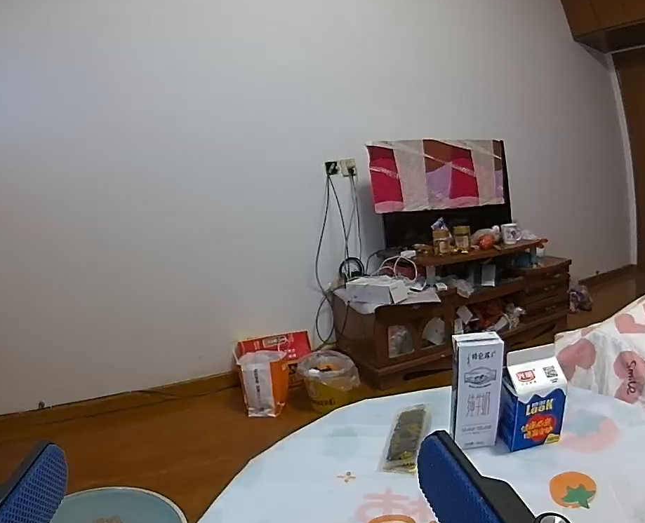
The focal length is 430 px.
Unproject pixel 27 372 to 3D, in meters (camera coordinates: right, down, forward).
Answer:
(-1.465, 0.532, 1.750)

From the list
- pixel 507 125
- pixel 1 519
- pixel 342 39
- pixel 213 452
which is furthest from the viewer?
pixel 507 125

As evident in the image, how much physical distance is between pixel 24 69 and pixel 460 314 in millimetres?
2480

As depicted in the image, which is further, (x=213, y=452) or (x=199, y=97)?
(x=199, y=97)

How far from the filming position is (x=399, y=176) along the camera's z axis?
2188 millimetres

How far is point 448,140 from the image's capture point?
2307 millimetres

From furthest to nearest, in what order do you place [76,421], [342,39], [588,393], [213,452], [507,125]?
1. [507,125]
2. [342,39]
3. [76,421]
4. [213,452]
5. [588,393]

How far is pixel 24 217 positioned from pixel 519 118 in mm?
3049

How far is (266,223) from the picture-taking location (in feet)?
6.995

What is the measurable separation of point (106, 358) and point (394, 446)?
1.862 meters

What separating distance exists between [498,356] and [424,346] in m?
1.637

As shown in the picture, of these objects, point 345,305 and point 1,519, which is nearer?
point 1,519

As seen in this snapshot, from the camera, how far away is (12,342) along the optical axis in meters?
1.710

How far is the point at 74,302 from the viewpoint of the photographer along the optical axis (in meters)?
1.823

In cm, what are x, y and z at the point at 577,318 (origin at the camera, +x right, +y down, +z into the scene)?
(170.7, 30.7, 249.9)

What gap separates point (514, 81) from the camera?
8.712 ft

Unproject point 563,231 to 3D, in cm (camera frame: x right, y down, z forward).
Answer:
(185.8, -28.4, 294.6)

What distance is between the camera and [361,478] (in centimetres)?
42.4

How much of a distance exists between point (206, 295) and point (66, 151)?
996 millimetres

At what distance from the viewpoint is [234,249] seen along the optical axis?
6.848ft

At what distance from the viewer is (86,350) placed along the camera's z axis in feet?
6.121

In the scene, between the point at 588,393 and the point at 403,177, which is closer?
the point at 588,393

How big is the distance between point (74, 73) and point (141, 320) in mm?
1292
